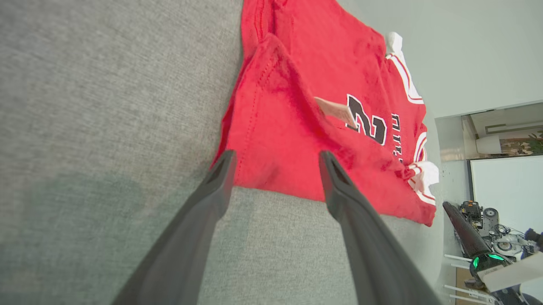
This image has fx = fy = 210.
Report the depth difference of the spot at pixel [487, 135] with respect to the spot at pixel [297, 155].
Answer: 3.610 m
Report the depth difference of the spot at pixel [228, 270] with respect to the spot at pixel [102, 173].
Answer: 0.038 m
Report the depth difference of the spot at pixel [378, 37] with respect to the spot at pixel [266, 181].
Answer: 0.122 m
